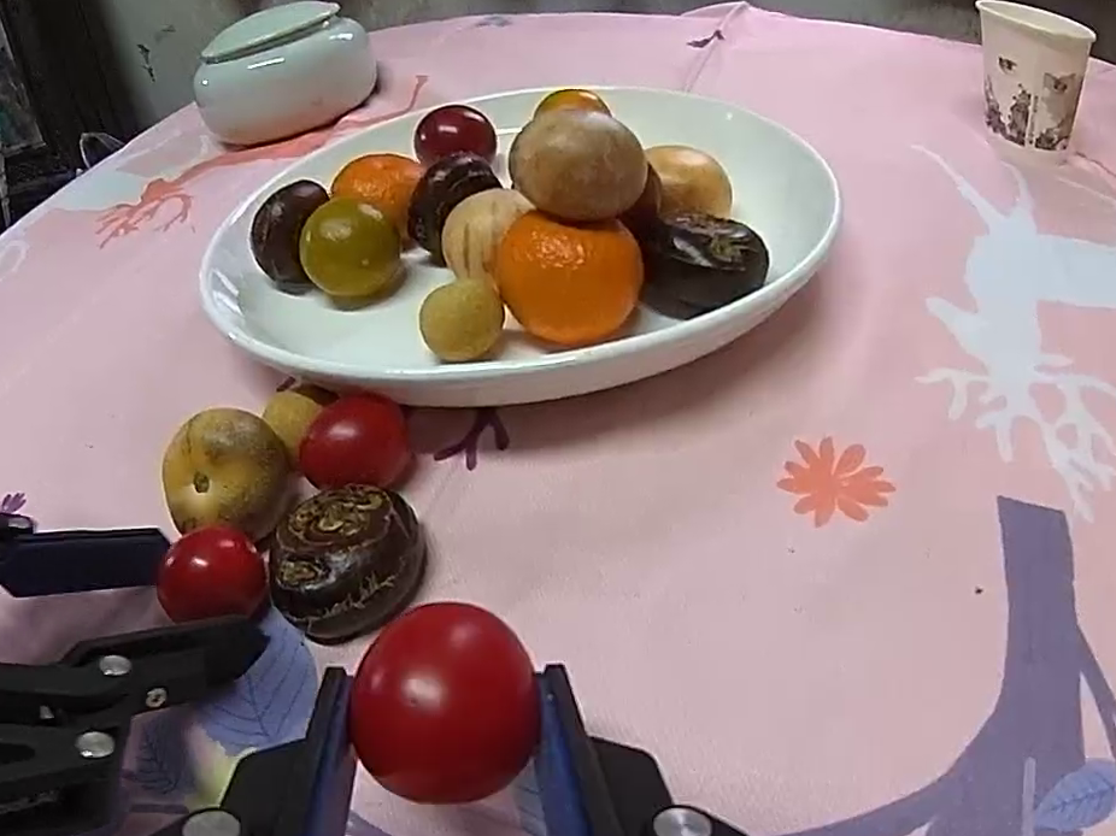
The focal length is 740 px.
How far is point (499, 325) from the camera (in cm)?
22.7
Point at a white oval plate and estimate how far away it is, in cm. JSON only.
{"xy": [783, 186], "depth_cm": 26.0}
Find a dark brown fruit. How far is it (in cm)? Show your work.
Position in the image: (348, 549)
Edges: (271, 593), (421, 528)
Size in pixels = √((421 - 271)² + (593 - 528)²) = 163 px
Actual size ≈ 4.1 cm
Depth = focal length · actual size / size in pixels = 740 · 4.1 / 163 = 18.6 cm
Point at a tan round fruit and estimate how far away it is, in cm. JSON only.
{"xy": [228, 469], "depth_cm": 20.1}
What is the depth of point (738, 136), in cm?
28.9
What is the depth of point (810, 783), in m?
0.136
